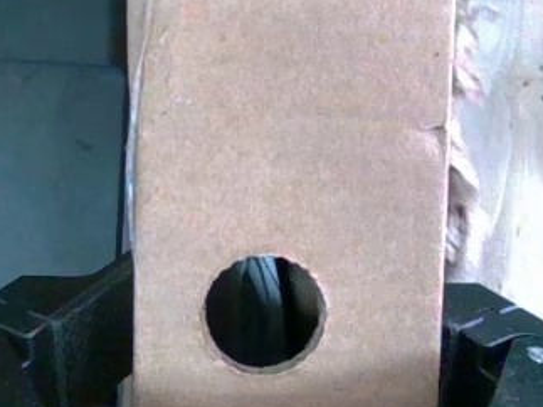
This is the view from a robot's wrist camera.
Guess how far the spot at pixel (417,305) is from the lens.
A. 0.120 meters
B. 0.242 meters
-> A.
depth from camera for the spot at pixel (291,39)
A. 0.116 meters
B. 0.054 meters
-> A.
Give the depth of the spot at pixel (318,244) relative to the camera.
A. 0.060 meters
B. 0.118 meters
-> B.
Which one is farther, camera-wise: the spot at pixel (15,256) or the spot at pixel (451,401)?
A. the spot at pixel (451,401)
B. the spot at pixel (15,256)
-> B.
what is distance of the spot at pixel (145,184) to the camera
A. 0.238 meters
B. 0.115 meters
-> B.
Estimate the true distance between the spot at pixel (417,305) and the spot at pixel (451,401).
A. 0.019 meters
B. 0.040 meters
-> A.
